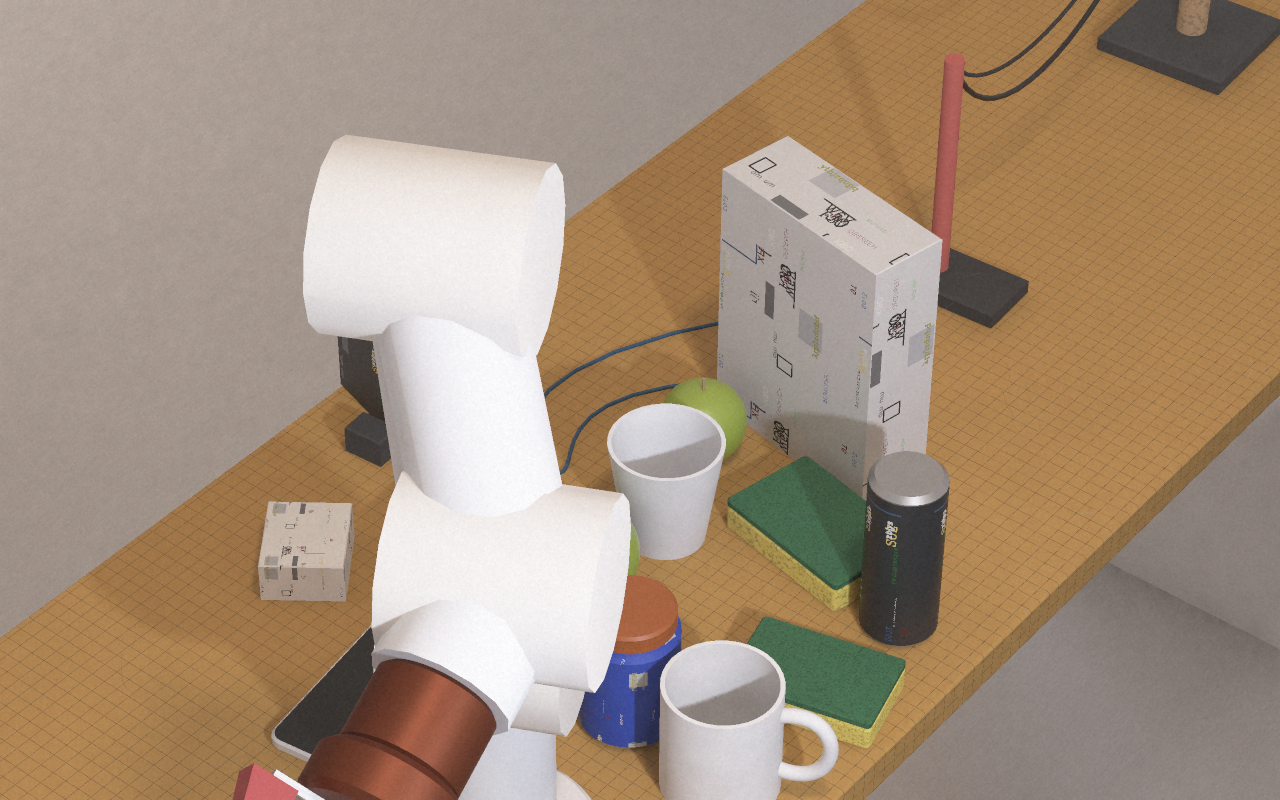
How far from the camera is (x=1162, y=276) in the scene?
2.611 m

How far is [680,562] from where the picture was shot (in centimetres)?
236.4

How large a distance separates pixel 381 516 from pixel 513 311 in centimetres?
72.3

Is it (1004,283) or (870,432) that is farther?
(1004,283)

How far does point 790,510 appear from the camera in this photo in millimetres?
2366

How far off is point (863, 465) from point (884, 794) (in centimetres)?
86.3

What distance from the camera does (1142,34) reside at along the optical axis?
283.4cm

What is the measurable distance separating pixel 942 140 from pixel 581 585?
0.901m

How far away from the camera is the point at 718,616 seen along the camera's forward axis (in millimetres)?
2323

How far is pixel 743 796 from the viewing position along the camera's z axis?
7.101 ft

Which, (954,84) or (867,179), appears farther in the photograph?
(867,179)

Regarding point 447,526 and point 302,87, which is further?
point 302,87

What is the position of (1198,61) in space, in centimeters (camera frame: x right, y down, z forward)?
(45.4, -27.5, 280.4)

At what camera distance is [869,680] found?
2242 mm

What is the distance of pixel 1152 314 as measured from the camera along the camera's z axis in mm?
2576

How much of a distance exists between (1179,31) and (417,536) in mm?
1310

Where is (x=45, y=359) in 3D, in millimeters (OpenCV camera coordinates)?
(-629, -43, 3653)
